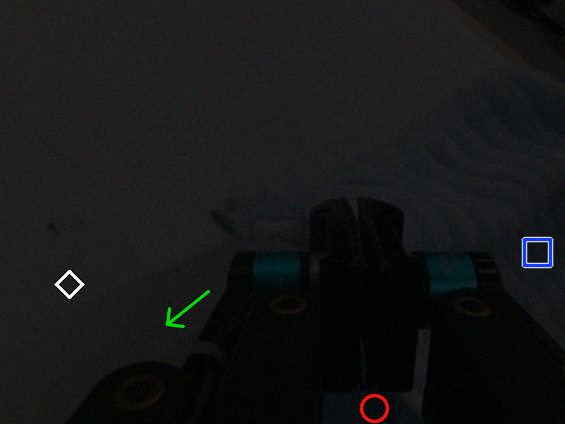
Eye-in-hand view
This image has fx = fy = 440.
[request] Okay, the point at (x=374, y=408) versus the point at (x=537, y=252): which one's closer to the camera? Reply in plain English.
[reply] The point at (x=374, y=408), by the look of it.
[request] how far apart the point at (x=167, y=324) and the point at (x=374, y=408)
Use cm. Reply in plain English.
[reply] 8.7 cm
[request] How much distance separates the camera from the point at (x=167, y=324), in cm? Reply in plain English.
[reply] 17.4 cm, roughly.
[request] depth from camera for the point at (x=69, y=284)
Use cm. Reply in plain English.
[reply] That's 17.1 cm.
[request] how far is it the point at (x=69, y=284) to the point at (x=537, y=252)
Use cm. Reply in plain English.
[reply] About 22.4 cm.
